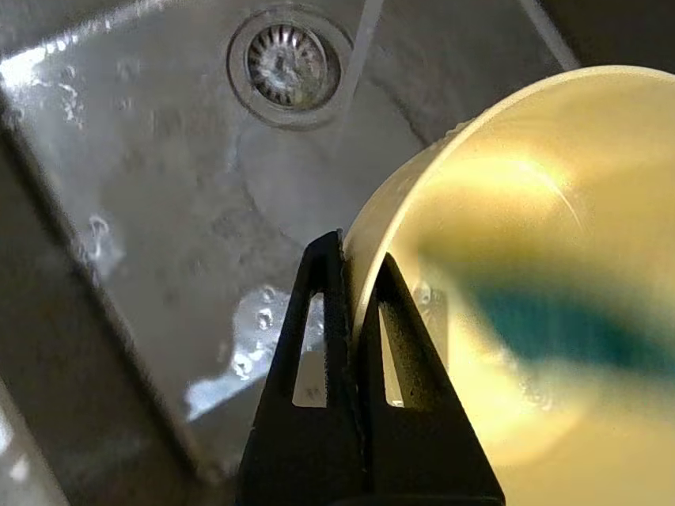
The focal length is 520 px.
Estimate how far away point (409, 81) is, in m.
0.456
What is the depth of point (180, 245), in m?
0.409
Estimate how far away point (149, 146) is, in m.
0.418
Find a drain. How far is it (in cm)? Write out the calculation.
Pixel: (289, 49)
Edge pixels: (228, 51), (339, 78)
Span in the image = √((339 − 228)² + (78 − 51)²) = 114 px
Real span ≈ 9.8 cm
Distance = focal length × real span / span in the image = 520 × 9.8 / 114 = 44.7 cm
